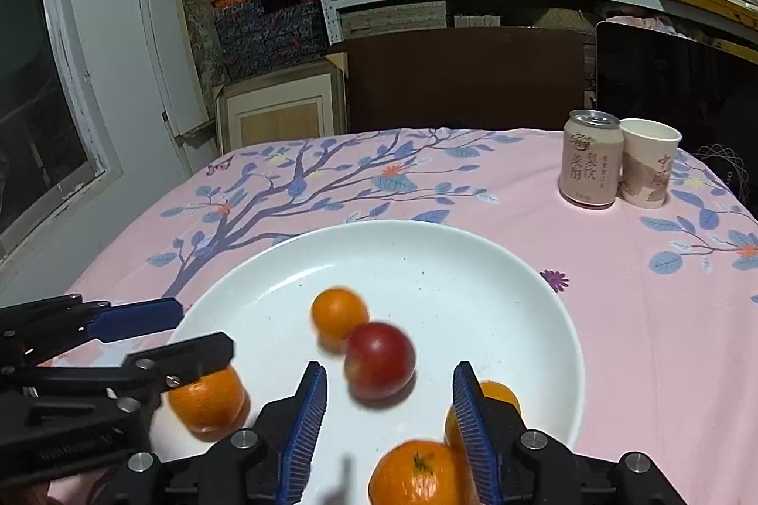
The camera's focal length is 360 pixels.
If the arm carries something sideways from the paper cup to the red plum, which direction does it move across the picture, right or left?
left
If you covered the right half of this photo with your hand, would most of the paper cup still be visible?
no
With one ping from a sonar on the camera, would it pick up the echo off the red plum after the one off the paper cup?
no
